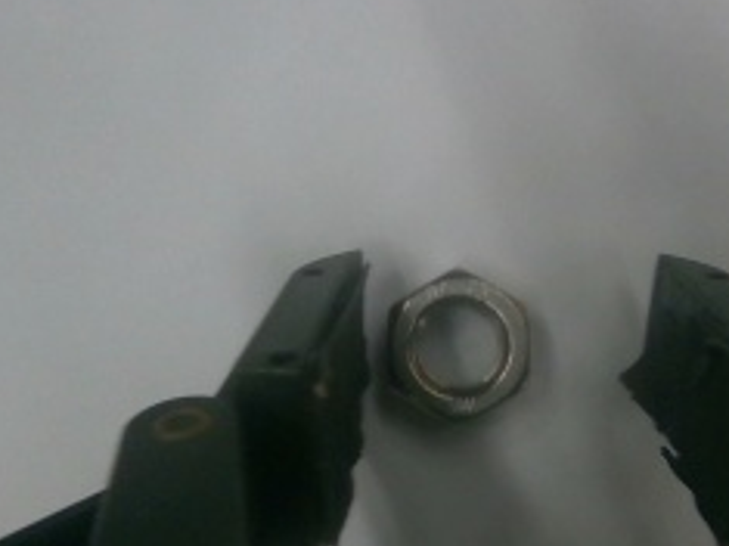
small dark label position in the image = Small dark label not visible
